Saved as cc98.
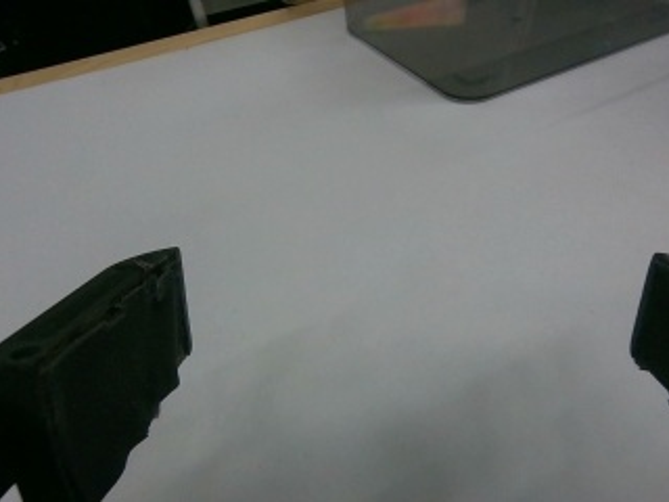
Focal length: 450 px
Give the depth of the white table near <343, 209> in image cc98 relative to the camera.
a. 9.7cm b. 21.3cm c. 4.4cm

b

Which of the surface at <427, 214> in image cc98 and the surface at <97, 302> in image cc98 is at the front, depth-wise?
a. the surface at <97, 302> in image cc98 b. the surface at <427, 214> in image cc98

a

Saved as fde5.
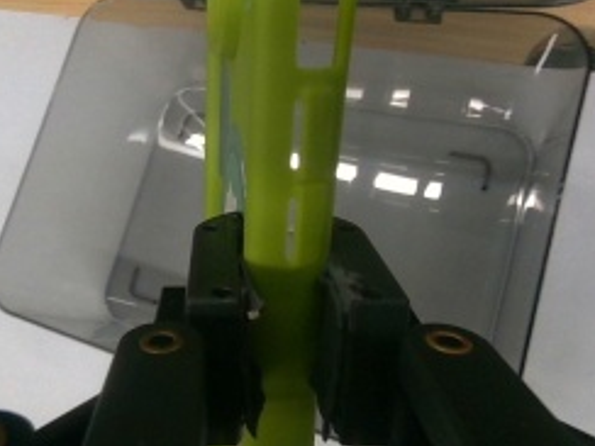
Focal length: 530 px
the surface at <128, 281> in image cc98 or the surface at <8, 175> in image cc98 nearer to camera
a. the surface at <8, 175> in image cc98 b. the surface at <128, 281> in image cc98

b

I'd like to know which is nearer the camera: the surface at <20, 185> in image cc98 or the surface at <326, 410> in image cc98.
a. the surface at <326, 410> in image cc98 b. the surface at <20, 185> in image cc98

a

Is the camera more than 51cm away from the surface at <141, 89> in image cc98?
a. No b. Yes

a

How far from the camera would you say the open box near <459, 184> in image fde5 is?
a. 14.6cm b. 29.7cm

b

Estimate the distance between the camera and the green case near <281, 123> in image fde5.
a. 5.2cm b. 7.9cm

b

